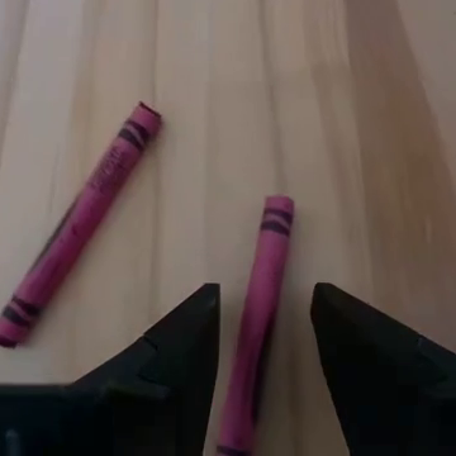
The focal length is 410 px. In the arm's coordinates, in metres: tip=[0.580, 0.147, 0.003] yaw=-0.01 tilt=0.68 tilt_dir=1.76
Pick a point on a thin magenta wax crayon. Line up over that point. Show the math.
Thin magenta wax crayon: at (259, 298)
Where the gripper would land: (276, 303)
Error right in the image: about -0.004 m
Error up in the image: about 0.000 m
Image right, in the arm's axes = (cos(yaw), sin(yaw)) = (cos(-0.01), sin(-0.01)) = (1.000, -0.010)
Image up, in the arm's axes = (-sin(yaw), cos(yaw)) = (0.010, 1.000)
Move = error right * image right + error up * image up = -0.004 * (1.000, -0.010) + 0.000 * (0.010, 1.000) = (-0.004, 0.000) m
Goal = tip + move = (0.580, 0.147) + (-0.004, 0.000) = (0.576, 0.147) m
Length of the move = sqrt((-0.004)^2 + 0.000^2) = 0.004 m
Lined up to begin with (within 0.02 m)? 0.004 < 0.02, so yes
